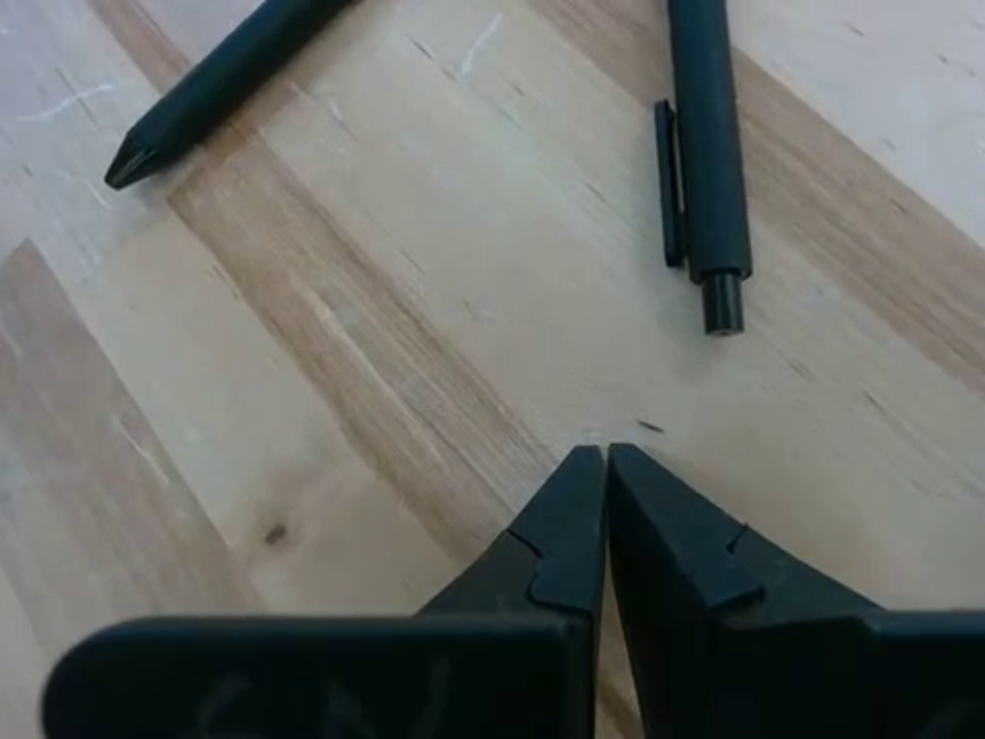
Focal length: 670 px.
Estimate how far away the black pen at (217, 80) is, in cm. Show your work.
Real size: about 1.1 cm
Edge pixels: (200, 62), (239, 103)
Size in pixels = sqrt((239 - 200)^2 + (103 - 62)^2) = 57 px
Depth = focal length * real size / size in pixels = 670 * 1.1 / 57 = 12.9 cm
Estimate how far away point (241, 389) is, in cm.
13.1
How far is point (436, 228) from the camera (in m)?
0.13
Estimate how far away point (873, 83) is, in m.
0.11
